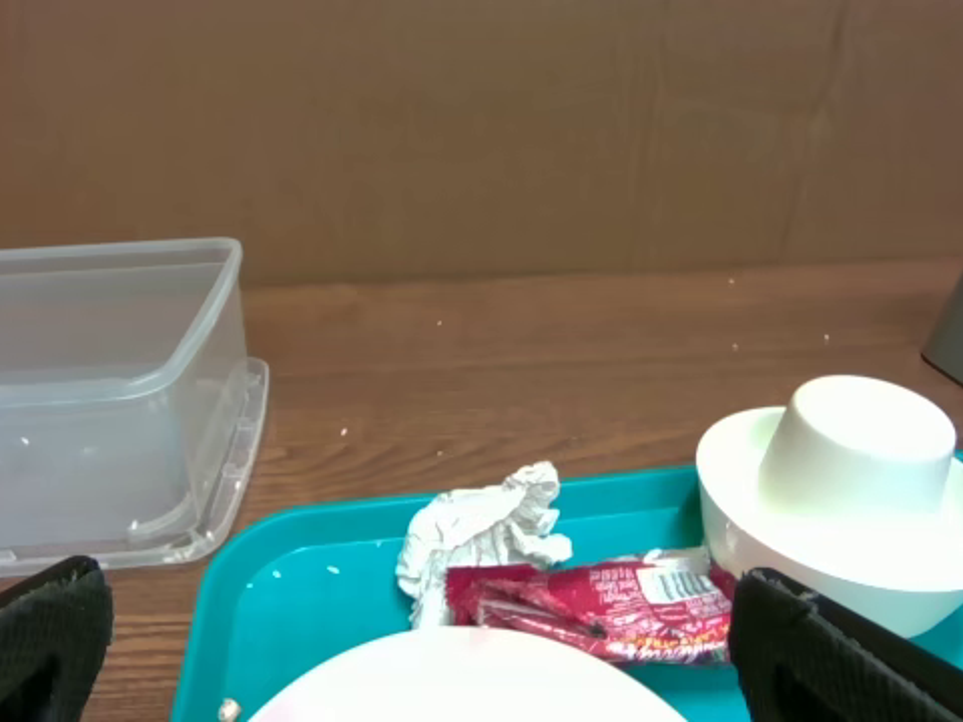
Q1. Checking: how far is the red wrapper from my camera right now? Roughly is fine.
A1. 27 centimetres

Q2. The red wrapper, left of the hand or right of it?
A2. right

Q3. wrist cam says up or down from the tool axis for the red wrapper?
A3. down

